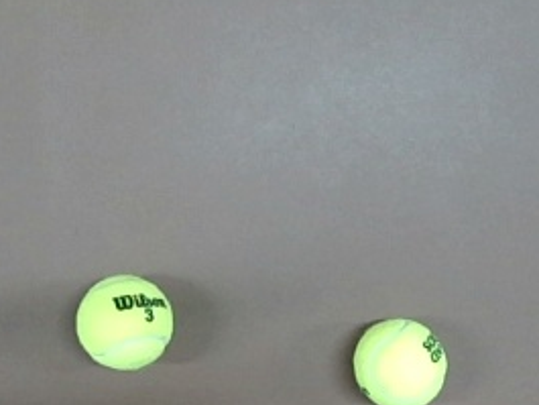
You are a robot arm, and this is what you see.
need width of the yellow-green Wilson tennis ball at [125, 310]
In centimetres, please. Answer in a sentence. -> From the image, the width of the yellow-green Wilson tennis ball at [125, 310] is estimated at 6.6 cm.
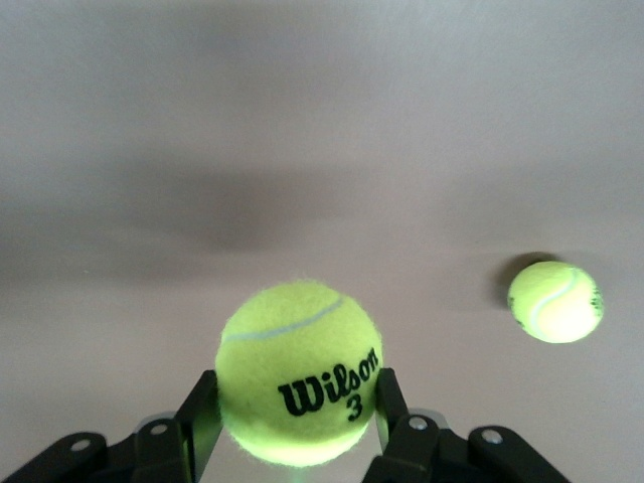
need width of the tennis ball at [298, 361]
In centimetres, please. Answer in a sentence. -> From the image, the width of the tennis ball at [298, 361] is estimated at 5.6 cm.
